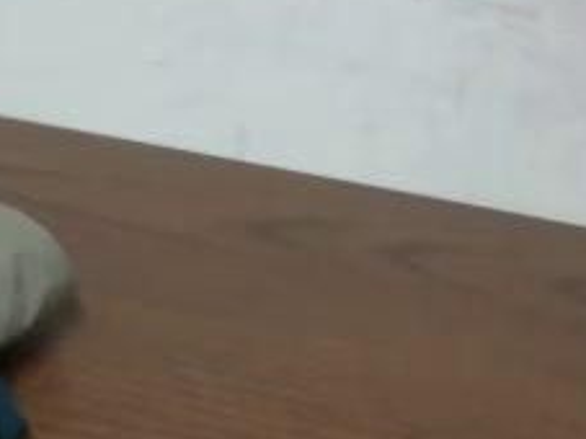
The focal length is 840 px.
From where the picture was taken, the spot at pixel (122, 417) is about 35.6 cm away.
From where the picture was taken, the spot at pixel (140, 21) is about 58.4 cm away.
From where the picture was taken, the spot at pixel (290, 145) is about 61.0 cm away.
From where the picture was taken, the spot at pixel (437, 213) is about 59.8 cm away.
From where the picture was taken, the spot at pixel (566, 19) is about 55.4 cm away.
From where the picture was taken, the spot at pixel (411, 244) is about 54.5 cm away.
